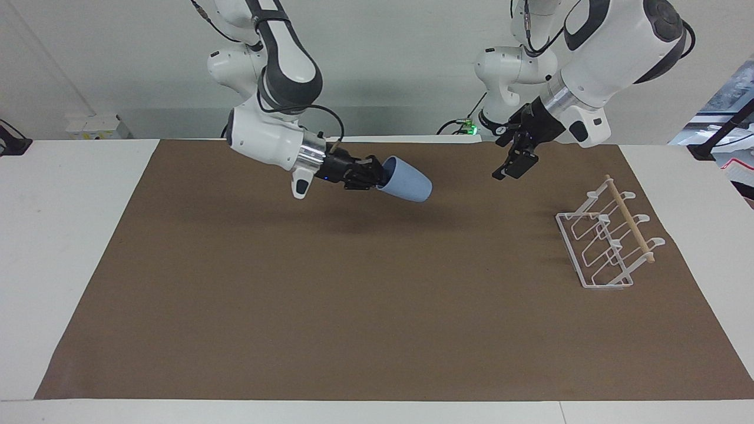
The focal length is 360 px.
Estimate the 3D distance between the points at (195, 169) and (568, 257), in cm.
114.7
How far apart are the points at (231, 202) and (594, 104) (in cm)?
94.2
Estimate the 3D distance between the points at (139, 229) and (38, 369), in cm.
38.0
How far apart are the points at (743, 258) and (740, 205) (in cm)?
22.0
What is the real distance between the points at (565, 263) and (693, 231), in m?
0.435
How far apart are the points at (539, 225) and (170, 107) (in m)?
1.813
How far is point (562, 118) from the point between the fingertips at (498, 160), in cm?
18.7
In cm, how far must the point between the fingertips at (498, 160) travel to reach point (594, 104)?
22.5
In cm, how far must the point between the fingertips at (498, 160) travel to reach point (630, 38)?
31.4
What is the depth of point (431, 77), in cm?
176.0
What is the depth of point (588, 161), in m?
1.211
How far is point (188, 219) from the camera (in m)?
1.045
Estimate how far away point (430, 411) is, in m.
0.771
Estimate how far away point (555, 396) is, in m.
0.789
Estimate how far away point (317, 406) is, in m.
0.772
